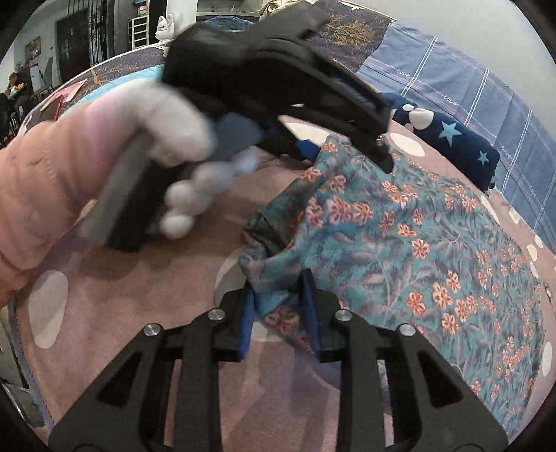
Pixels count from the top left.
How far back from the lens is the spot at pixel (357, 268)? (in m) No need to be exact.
0.12
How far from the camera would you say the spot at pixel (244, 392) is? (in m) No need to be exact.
0.08
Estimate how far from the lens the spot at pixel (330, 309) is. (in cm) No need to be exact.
8
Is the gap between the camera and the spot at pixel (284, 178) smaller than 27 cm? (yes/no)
yes
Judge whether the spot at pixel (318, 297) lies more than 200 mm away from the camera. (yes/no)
no
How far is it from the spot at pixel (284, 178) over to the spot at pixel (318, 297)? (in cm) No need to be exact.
12
